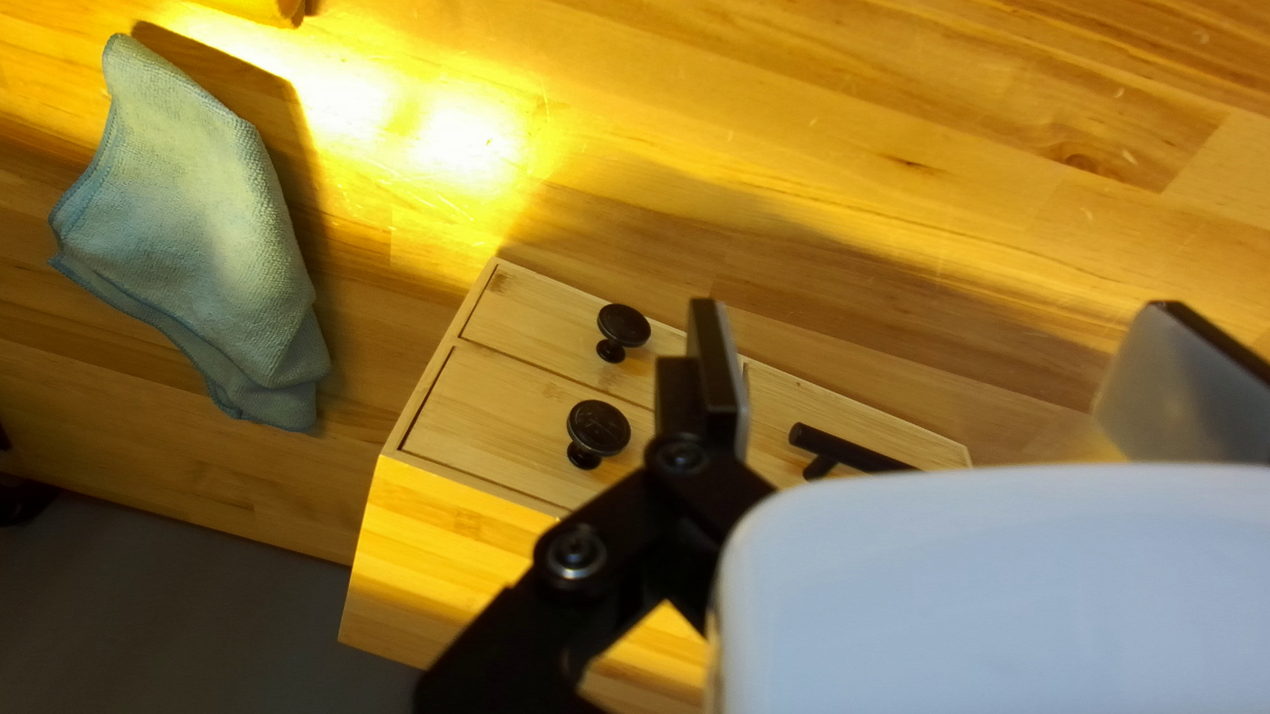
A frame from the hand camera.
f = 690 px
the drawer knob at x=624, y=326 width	27 mm
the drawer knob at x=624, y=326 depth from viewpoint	373 mm
